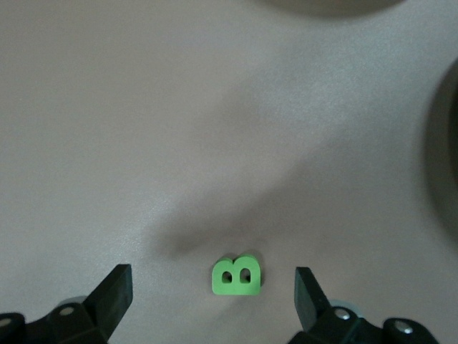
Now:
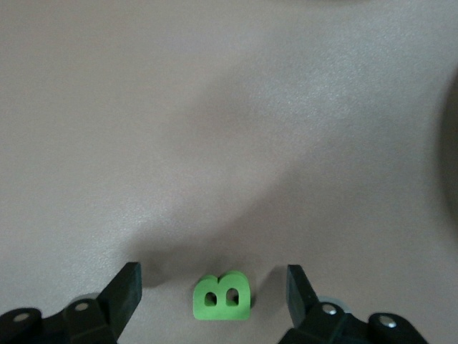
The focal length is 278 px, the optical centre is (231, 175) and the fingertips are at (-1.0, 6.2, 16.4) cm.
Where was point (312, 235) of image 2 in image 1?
[313, 224]
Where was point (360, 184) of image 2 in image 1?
[355, 180]
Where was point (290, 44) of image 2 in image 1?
[294, 60]
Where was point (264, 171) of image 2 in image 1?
[272, 169]
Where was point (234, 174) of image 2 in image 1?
[246, 172]
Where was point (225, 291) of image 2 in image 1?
[239, 270]
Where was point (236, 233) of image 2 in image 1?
[248, 222]
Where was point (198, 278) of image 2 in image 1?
[216, 259]
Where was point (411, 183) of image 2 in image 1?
[399, 180]
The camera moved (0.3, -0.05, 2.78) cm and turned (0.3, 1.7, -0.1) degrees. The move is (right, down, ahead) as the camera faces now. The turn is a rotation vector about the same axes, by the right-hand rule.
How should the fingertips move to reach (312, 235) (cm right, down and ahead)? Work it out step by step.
Same point in image 1: (313, 224)
Lens distortion: small
With the camera's turn undone = (313, 224) rotated by (-0.3, -1.7, 0.1) degrees = (304, 225)
Shift in y = 225 − 235 = -10 px
Pixels from centre = 225 − 175 = 50 px
Depth = (focal length × move down − pixels from centre × move ahead) / shift = (278 × (-0.05) − 50 × 2.78) / (-10) = (-13.9 − 139) / (-10) = -152.9 / (-10) = 15.3 cm
Right of the camera = (x − centre x) × depth / focal length = (312 − 231) × 15.3 / 278 = 4.5 cm
Down from the camera = (y − centre y) × depth / focal length = (235 − 175) × 15.3 / 278 = 3.3 cm
Offset = (right, down, depth) − fingertips = (4.5, 3.3, 15.3) − (-1.0, 6.2, 16.4) = (5.5, -2.9, -1.1) cm
Between the fingers? no
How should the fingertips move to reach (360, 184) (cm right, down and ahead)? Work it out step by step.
Same point in image 1: (355, 180)
Lens distortion: small
With the camera's turn undone = (355, 180) rotated by (-0.3, -1.7, 0.1) degrees = (345, 182)
Shift in x = 345 − 360 = -15 px
Pixels from centre = 345 − 231 = 114 px
Depth = (focal length × move right − pixels from centre × move ahead) / shift = (278 × 0.3 − 114 × 2.78) / (-15) = (83.4 − 316.92) / (-15) = -233.52 / (-15) = 15.6 cm
Right of the camera = (x − centre x) × depth / focal length = (360 − 231) × 15.6 / 278 = 7.2 cm
Down from the camera = (y − centre y) × depth / focal length = (184 − 175) × 15.6 / 278 = 0.5 cm
Offset = (right, down, depth) − fingertips = (7.2, 0.5, 15.6) − (-1.0, 6.2, 16.4) = (8.2, -5.7, -0.8) cm
Between the fingers? no
